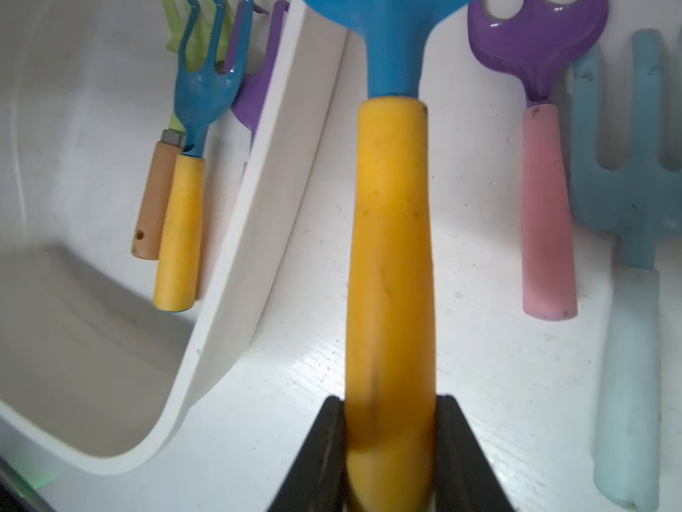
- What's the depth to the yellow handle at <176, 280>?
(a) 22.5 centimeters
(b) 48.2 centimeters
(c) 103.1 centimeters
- a
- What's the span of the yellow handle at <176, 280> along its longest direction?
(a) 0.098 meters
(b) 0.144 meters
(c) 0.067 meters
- a
